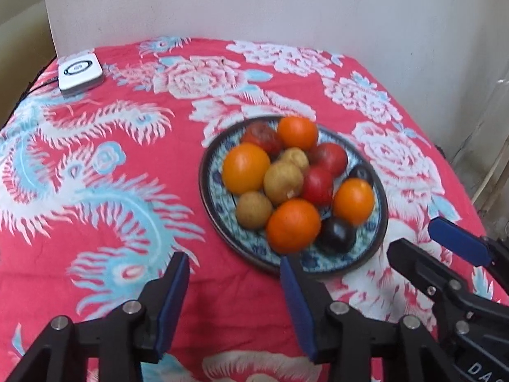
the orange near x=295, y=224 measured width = 3.4 centimetres
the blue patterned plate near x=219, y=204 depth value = 16.8 centimetres
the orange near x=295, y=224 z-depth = 13.4 centimetres
